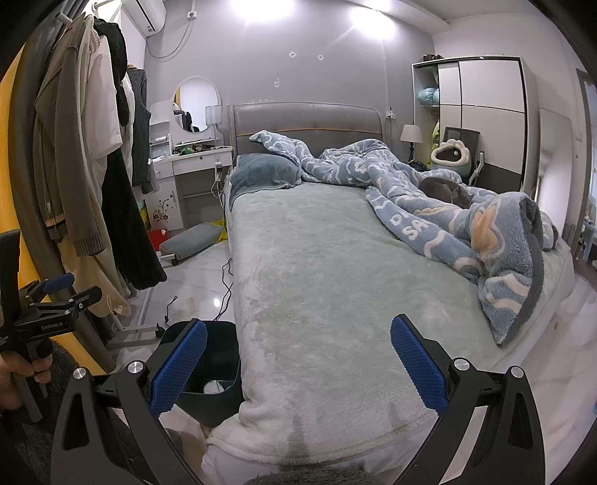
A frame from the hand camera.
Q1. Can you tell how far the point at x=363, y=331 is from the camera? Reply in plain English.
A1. I'd say 0.31 m.

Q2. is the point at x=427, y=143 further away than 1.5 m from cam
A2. yes

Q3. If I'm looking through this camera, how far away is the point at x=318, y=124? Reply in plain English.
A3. That's 1.81 m.

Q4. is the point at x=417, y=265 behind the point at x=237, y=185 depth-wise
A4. no

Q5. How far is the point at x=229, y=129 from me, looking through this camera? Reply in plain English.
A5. Its depth is about 1.64 m.

